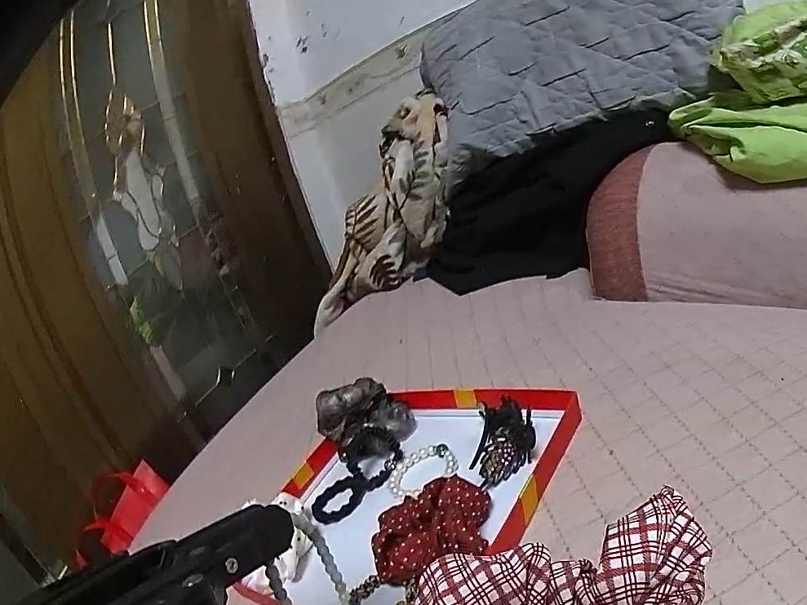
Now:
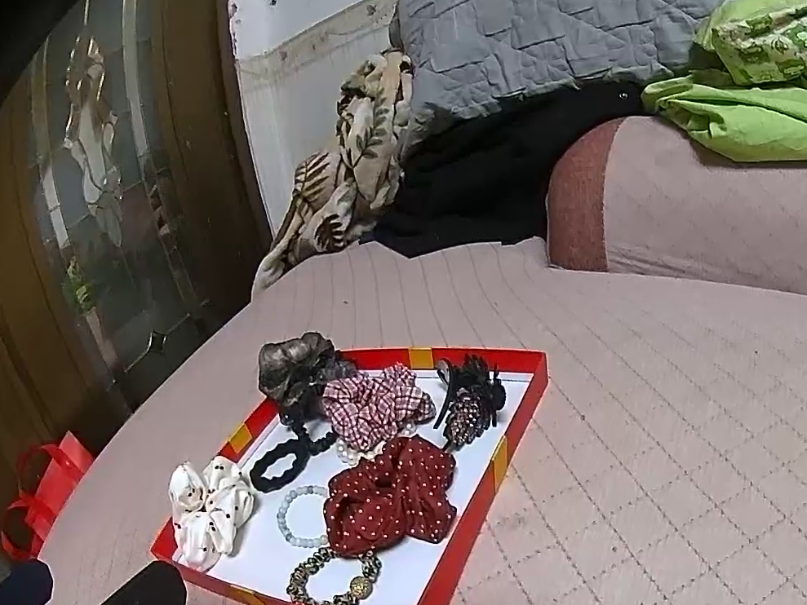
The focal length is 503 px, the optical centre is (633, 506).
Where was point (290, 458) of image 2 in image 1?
[347, 494]
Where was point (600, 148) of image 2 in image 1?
[631, 179]
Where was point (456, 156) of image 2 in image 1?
[496, 193]
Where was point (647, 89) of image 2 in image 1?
[672, 115]
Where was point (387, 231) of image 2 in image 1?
[438, 268]
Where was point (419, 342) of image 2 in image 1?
[464, 382]
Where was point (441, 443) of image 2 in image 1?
[477, 482]
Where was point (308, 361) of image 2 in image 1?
[362, 404]
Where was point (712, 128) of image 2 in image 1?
[733, 152]
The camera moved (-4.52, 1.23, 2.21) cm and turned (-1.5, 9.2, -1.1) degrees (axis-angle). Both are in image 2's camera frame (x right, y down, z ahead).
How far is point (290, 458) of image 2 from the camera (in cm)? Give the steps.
Same point in image 1: (347, 494)
Lens distortion: too large to triangulate
Depth ≈ 34.7 cm
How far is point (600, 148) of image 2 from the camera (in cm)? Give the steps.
Same point in image 1: (631, 179)
Lens distortion: too large to triangulate
Depth ≈ 56.0 cm
